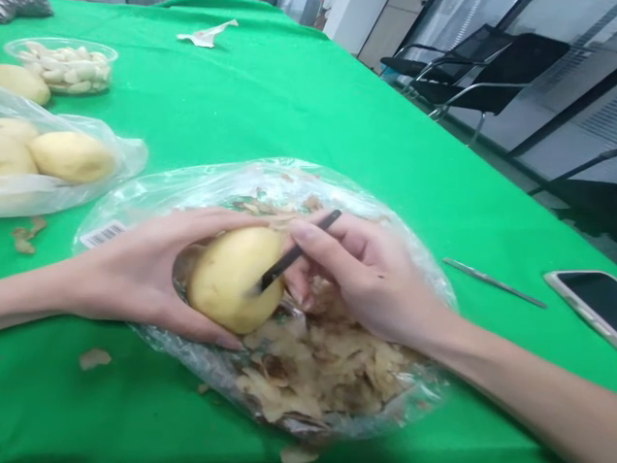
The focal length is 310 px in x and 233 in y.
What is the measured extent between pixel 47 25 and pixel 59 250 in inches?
32.33

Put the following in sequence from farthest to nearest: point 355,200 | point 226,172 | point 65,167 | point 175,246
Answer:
1. point 355,200
2. point 226,172
3. point 65,167
4. point 175,246

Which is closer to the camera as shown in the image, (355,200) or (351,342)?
(351,342)

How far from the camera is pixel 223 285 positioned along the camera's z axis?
175mm

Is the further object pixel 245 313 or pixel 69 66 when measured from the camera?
pixel 69 66

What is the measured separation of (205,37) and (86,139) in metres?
0.74

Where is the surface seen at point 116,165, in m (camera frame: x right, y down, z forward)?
(-0.182, -0.081, 0.252)

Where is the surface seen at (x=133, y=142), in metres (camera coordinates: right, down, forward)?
(-0.185, -0.124, 0.283)

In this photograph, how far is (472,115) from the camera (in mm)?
2429

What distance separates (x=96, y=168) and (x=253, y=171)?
0.15 meters

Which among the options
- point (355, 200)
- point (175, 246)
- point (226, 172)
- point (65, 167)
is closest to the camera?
point (175, 246)

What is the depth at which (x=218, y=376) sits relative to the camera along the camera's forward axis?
17.6cm

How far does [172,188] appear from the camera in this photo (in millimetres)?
239

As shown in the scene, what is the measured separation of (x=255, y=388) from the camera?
7.09 inches

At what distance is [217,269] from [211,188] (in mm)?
131

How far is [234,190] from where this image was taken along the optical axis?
11.56 inches

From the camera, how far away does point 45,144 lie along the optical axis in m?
0.20

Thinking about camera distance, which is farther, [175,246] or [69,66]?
[69,66]

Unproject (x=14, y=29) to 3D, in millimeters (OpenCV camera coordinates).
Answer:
(-612, -565, 448)

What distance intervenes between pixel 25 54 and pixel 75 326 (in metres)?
0.47

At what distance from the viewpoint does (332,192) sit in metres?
0.33

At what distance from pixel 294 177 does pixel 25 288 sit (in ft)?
0.84

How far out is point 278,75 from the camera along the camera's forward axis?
621mm
